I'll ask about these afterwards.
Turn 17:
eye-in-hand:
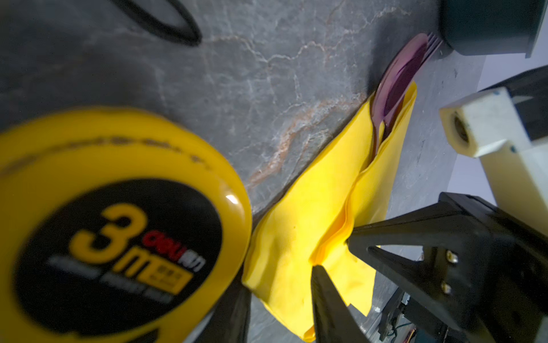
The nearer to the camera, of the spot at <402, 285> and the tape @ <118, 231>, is the tape @ <118, 231>.
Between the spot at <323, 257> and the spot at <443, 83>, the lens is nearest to the spot at <323, 257>.
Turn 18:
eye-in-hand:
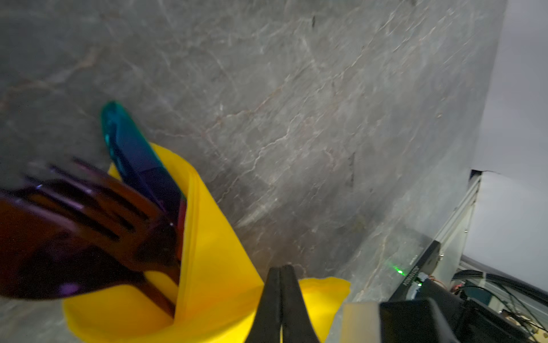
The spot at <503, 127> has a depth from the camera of 38cm.
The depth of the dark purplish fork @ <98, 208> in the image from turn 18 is 7cm.
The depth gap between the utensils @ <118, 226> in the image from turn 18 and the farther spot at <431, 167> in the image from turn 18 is 19cm.
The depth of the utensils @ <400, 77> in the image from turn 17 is 13cm.
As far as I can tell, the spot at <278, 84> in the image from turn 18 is 11cm from the camera.
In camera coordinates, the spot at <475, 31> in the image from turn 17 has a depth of 18cm.
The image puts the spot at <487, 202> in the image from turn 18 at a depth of 47cm.
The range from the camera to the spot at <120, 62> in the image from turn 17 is 5cm.
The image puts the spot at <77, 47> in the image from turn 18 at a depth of 6cm.
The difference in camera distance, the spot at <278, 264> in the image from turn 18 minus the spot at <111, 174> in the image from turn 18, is 7cm.
